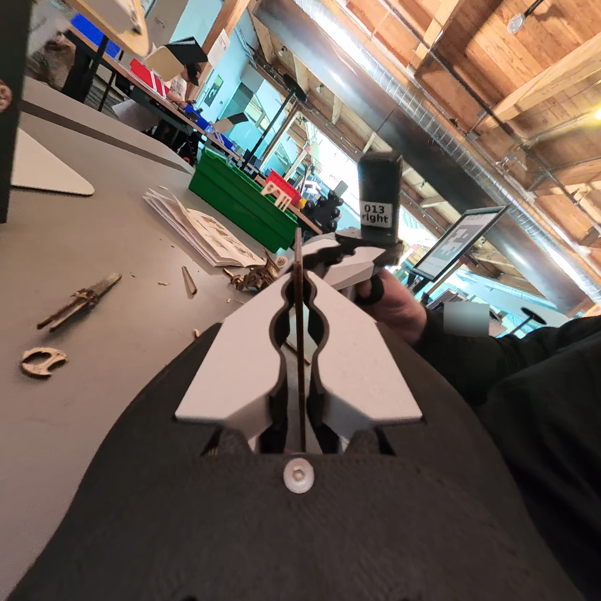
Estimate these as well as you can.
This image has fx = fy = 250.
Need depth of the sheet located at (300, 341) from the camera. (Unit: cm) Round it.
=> 14 centimeters.
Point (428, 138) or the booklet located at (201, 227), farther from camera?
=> Point (428, 138).
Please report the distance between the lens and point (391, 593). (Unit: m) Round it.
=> 0.04 meters.
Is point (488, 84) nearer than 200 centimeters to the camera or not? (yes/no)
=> No.
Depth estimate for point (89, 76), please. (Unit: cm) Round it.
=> 133 centimeters.
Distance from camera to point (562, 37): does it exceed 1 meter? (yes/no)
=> Yes.
